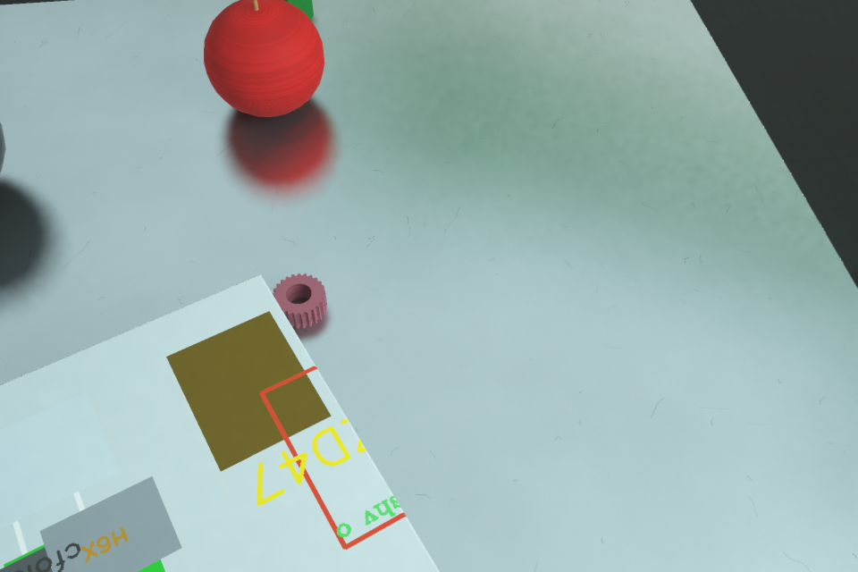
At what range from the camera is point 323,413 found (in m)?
0.280

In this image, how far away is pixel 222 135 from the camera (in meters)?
0.452

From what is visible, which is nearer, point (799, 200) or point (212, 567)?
point (212, 567)

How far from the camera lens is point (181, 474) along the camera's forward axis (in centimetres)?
26.6

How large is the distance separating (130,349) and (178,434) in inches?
1.65

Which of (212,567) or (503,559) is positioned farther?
(503,559)

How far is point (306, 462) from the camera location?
10.59 inches

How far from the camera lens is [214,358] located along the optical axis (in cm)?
29.4

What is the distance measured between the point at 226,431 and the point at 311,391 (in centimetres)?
3.2

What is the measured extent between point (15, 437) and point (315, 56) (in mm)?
249

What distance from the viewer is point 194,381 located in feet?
0.944

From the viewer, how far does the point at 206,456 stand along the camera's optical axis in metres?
0.270

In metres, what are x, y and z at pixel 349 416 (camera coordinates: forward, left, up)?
(0.345, 0.034, -0.055)

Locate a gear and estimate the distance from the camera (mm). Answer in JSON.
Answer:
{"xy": [301, 290], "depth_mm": 379}

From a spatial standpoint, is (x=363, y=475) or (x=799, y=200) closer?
(x=363, y=475)

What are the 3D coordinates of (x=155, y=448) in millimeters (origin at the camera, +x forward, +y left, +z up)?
(272, 91, -54)

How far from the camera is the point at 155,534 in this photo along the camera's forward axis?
9.99 inches

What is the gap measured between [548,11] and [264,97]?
0.208m
